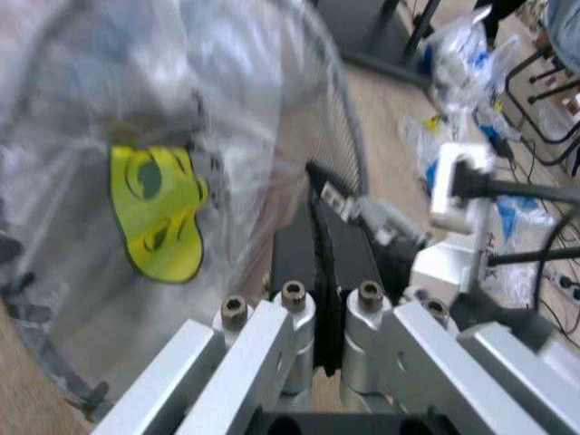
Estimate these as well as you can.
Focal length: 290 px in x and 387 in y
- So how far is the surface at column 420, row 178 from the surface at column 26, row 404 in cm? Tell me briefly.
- 104 cm or so.
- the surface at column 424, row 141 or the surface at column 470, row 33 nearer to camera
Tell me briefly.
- The surface at column 424, row 141, I think.
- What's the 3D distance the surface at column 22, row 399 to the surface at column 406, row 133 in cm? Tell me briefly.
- About 110 cm.
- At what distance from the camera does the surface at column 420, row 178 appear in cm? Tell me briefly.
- The surface at column 420, row 178 sits about 100 cm away.
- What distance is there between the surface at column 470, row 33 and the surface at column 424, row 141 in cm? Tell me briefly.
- 50 cm
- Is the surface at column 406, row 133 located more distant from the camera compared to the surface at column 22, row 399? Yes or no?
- yes
